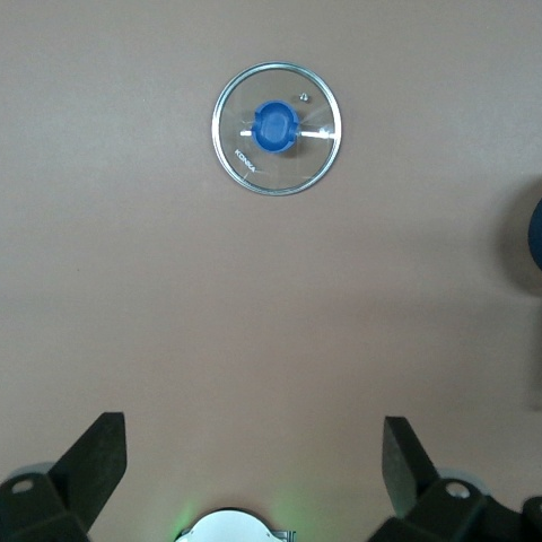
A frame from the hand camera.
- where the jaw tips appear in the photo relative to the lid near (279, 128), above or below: Below.
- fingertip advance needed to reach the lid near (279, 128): 38 cm.
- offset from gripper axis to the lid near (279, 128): 1 cm to the right, 21 cm up.
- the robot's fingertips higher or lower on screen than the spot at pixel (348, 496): Higher.
